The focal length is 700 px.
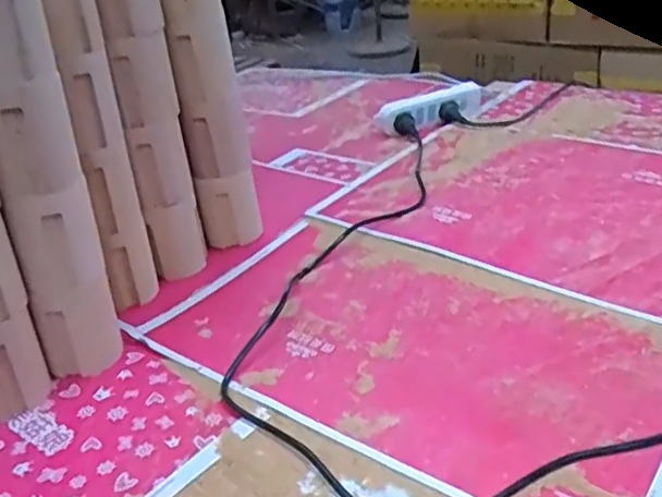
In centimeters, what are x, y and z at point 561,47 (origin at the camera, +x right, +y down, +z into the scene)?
(72.1, -62.9, 218.2)

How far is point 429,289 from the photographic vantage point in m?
0.803

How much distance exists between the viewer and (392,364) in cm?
69.0

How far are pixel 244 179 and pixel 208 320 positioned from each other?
23.9 centimetres

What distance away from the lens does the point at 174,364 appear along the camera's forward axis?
0.725m

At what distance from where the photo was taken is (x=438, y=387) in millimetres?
649

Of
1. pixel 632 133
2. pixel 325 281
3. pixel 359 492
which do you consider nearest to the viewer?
pixel 359 492

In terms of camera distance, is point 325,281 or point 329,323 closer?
point 329,323

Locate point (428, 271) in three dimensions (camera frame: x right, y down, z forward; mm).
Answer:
(118, 28, 842)

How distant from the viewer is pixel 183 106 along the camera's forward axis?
2.812ft

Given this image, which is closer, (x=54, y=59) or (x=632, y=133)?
(x=54, y=59)

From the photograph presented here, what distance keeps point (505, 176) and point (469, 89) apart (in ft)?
1.024

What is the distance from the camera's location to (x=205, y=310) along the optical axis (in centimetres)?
81.8

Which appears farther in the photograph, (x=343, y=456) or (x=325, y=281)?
(x=325, y=281)

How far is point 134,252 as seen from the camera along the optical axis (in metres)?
0.828

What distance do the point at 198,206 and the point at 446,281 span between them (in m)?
0.330

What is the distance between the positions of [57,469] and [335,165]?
2.331 ft

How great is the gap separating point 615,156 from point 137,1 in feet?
2.376

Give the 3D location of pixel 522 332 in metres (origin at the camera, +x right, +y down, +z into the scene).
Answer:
(0.196, 0.086, 0.714)

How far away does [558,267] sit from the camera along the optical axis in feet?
2.644

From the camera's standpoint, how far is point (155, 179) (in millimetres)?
835

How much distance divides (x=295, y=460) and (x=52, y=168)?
34.7 centimetres

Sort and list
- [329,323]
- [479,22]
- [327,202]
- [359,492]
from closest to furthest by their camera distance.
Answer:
[359,492] → [329,323] → [327,202] → [479,22]
